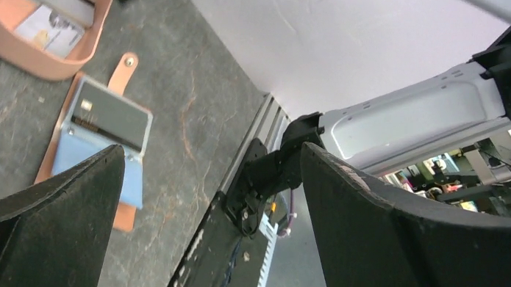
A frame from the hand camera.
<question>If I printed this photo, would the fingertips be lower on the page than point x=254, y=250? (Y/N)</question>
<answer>N</answer>
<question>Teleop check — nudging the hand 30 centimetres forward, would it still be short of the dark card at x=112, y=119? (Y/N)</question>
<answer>N</answer>
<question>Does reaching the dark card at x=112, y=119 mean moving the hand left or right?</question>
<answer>left</answer>
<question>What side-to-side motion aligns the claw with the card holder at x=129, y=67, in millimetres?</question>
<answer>left 105</answer>
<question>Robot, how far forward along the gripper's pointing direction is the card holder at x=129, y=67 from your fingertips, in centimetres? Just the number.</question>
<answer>22.1</answer>
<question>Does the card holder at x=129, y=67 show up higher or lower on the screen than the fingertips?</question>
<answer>higher</answer>
